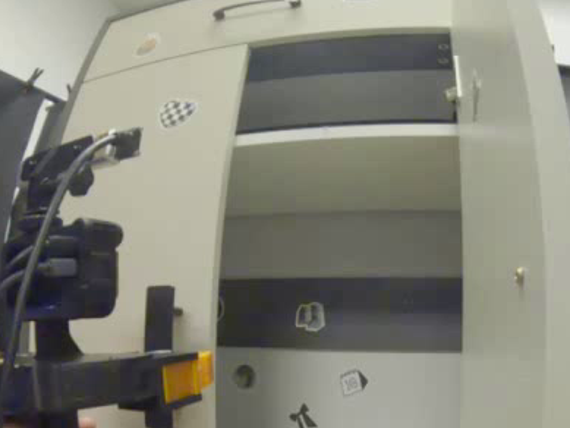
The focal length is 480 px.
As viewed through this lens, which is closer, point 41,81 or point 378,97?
point 378,97

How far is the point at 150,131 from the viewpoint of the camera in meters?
0.552

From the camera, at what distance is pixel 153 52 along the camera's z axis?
24.28 inches

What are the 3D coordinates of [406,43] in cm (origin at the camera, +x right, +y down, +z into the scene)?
(13.6, -25.0, 54.1)

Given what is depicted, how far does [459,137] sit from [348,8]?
25.4 centimetres

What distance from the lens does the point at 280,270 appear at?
769 millimetres

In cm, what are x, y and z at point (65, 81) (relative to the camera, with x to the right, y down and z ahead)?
(-72.4, -53.8, 138.1)

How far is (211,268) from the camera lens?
1.499 feet

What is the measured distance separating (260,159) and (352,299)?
306 millimetres

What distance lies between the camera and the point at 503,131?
0.222 metres

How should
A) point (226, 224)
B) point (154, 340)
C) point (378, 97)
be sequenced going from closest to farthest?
point (154, 340) → point (378, 97) → point (226, 224)

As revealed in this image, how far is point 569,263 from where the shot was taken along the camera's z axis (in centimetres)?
13.9

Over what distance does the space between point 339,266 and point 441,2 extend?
1.555ft

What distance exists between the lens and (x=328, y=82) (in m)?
0.650

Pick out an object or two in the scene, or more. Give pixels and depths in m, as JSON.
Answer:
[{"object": "shoe cabinet", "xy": [308, 282], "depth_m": 0.750}]

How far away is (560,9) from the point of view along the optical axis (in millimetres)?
1107

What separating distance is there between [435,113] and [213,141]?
36.1 centimetres

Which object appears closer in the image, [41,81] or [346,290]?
[346,290]
